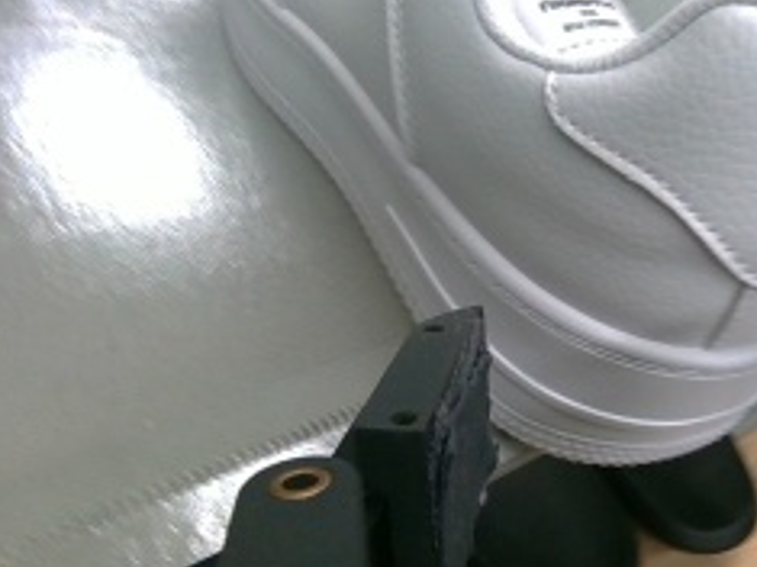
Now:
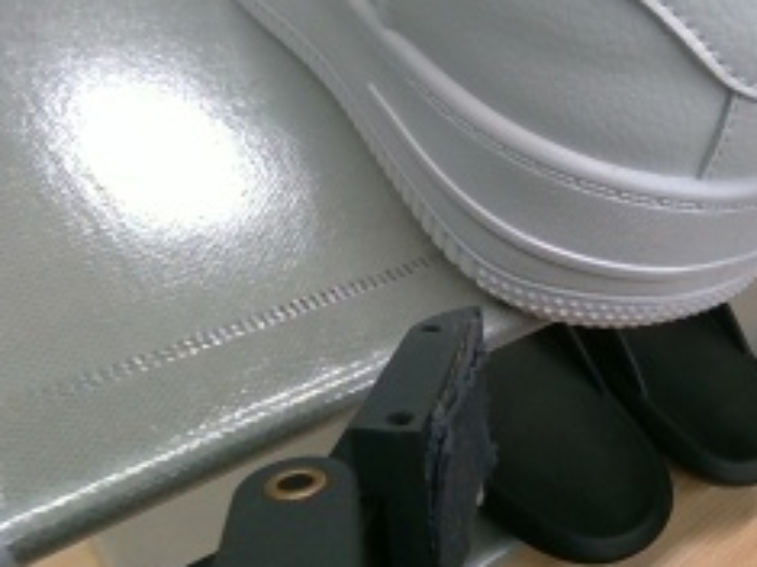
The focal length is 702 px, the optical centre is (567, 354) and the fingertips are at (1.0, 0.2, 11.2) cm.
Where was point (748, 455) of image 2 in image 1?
[718, 524]
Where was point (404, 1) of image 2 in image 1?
[434, 152]
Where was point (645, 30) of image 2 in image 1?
[670, 229]
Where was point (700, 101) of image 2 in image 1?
[714, 289]
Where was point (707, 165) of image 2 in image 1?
[715, 340]
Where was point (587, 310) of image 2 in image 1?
[590, 452]
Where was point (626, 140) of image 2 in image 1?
[643, 315]
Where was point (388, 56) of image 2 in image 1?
[412, 191]
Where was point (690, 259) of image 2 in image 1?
[687, 415]
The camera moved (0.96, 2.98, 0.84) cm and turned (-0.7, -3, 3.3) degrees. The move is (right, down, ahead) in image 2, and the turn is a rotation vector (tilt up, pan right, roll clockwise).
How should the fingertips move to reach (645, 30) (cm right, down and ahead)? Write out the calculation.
Match in image 1: (670, 229)
Lens distortion: small
Without the rotation = (670, 229) rotated by (0.7, 3, -3.3) degrees = (700, 212)
Parallax in y = 212 - 30 = 182 px
Pixels from centre = 212 - 354 = -142 px
Depth = (focal length * move down - pixels from centre * move ahead) / parallax = (702 * 2.98 - (-142) * 0.84) / 182 = (2091.96 - (-119.28)) / 182 = 2211.24 / 182 = 12.1 cm
Right of the camera = (x - centre x) * depth / focal length = (645 - 567) * 12.1 / 702 = 1.3 cm
Down from the camera = (y - centre y) * depth / focal length = (30 - 354) * 12.1 / 702 = -5.6 cm
Offset = (right, down, depth) - fingertips = (1.3, -5.6, 12.1) - (1.0, 0.2, 11.2) = (0.3, -5.8, 0.9) cm
Between the fingers? no
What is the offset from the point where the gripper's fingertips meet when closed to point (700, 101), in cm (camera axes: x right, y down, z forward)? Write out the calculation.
Match in image 1: (714, 289)
Lens distortion: small
Without the rotation = (714, 289) rotated by (0.7, 3, -3.3) degrees = (749, 270)
Parallax in y = 270 - 101 = 169 px
Pixels from centre = 270 - 354 = -84 px
Depth = (focal length * move down - pixels from centre * move ahead) / parallax = (702 * 2.98 - (-84) * 0.84) / 169 = (2091.96 - (-70.56)) / 169 = 2162.52 / 169 = 12.8 cm
Right of the camera = (x - centre x) * depth / focal length = (700 - 567) * 12.8 / 702 = 2.4 cm
Down from the camera = (y - centre y) * depth / focal length = (101 - 354) * 12.8 / 702 = -4.6 cm
Offset = (right, down, depth) - fingertips = (2.4, -4.6, 12.8) - (1.0, 0.2, 11.2) = (1.4, -4.8, 1.6) cm
Between the fingers? no
